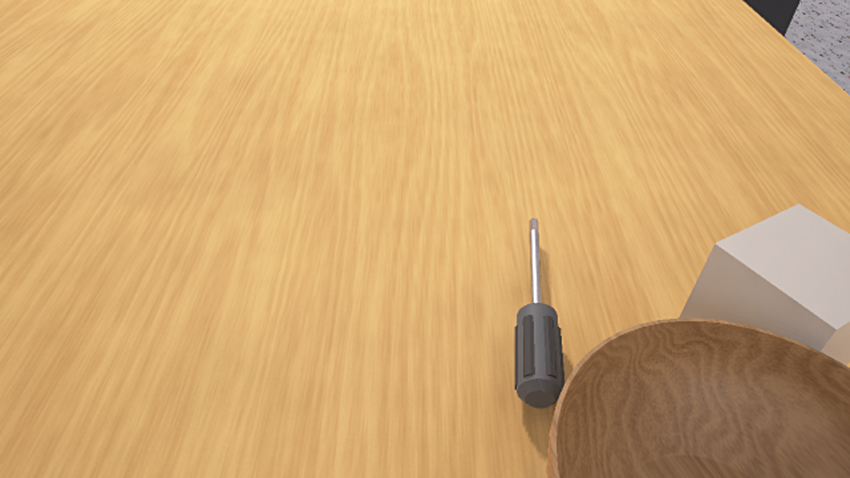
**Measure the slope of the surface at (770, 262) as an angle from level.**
0 degrees

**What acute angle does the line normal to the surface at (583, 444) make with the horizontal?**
45 degrees

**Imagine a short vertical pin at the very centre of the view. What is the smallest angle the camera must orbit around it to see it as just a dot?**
49 degrees

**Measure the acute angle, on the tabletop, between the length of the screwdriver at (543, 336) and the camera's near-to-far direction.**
4 degrees

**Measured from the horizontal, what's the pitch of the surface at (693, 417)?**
38 degrees

